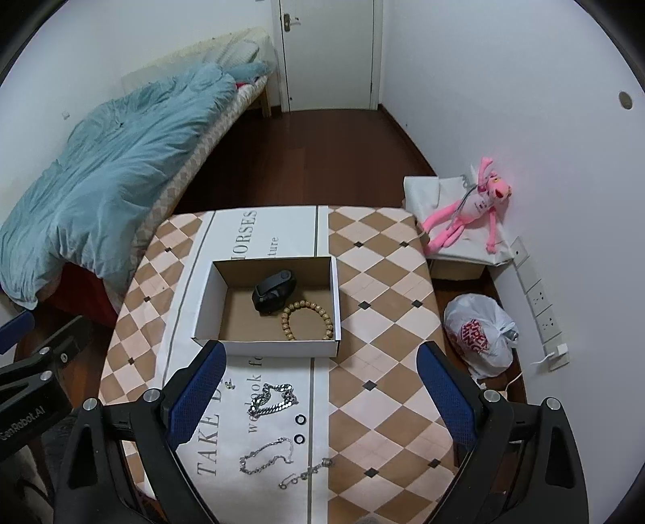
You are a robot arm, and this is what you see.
For this image, determine the depth of point x=444, y=113. No need to be exact. Reply in plain English.
About 0.9 m from the camera.
Can you estimate how far point x=337, y=152 is from point x=409, y=262? No need to be exact. Reply in plain English.
1.3 m or so.
Taking depth into account, what's the distance between point x=312, y=109 and point x=223, y=178? No need to be exact. Reply in plain English.
Best guess: 1.3 m.
Is it point x=409, y=262 or point x=339, y=113 that's closer to the camera? Reply in plain English.
I'd say point x=409, y=262.
How far is point x=223, y=178 from me, looking through this camera? No need to be exact. Reply in plain English.
Maybe 1.4 m.
From where this photo was taken, how far away is point x=108, y=303? No need to be exact. Reply in plain English.
I'd estimate 0.5 m.
